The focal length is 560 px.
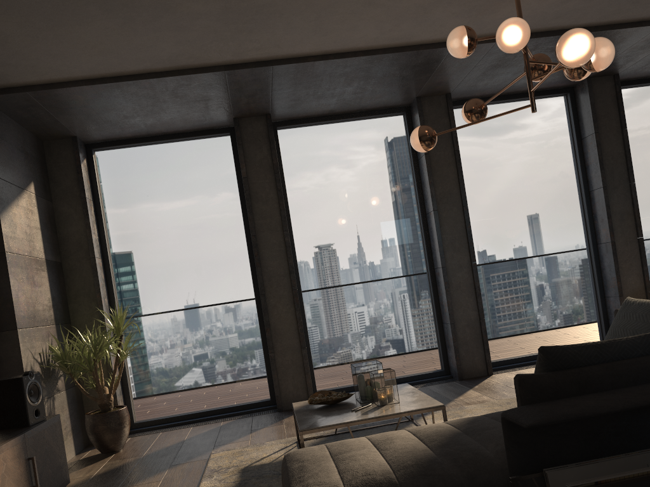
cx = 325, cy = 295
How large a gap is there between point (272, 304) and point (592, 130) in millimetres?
3944

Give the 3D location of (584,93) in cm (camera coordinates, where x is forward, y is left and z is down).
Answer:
(615, -284, -221)

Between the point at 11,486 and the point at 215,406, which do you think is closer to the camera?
the point at 11,486

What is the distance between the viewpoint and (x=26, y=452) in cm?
342

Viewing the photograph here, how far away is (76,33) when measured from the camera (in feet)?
12.1

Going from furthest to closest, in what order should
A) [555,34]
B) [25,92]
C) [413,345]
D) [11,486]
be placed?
[413,345]
[555,34]
[25,92]
[11,486]

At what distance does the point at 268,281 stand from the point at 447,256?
190 centimetres

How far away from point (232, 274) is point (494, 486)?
4.19 m

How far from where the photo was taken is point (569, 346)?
7.48 feet

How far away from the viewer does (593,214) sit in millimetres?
6305

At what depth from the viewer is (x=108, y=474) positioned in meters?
4.30

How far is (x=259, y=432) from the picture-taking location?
490cm

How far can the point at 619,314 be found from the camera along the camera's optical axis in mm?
3785

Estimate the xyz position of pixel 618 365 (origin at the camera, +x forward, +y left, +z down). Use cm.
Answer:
(223, -117, 28)

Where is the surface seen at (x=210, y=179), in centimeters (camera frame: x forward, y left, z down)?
(592, 121, -122)

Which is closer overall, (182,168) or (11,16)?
(11,16)

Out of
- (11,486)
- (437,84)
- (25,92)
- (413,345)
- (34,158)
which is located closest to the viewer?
(11,486)

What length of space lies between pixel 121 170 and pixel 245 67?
204 centimetres

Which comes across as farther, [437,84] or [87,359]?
[437,84]

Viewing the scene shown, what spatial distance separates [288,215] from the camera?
5.96 metres

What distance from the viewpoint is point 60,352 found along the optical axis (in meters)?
4.78

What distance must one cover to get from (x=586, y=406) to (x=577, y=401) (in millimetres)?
83

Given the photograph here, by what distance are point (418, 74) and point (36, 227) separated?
374cm
